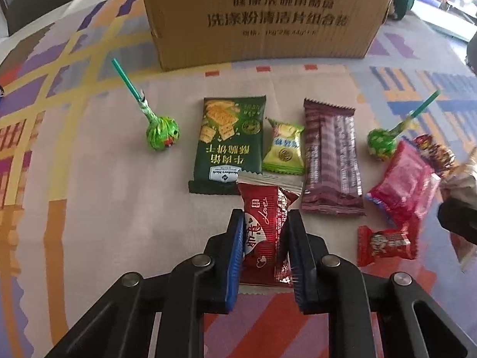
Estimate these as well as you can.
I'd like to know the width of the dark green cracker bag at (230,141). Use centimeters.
Roughly 4.6 cm
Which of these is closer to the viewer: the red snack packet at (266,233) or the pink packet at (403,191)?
The red snack packet
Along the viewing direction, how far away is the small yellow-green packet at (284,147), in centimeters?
Roughly 16.5 cm
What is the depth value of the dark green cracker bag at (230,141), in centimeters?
Roughly 16.7 cm
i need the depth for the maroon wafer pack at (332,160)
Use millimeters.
Roughly 168 mm
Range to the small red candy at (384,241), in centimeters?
Roughly 13.4 cm
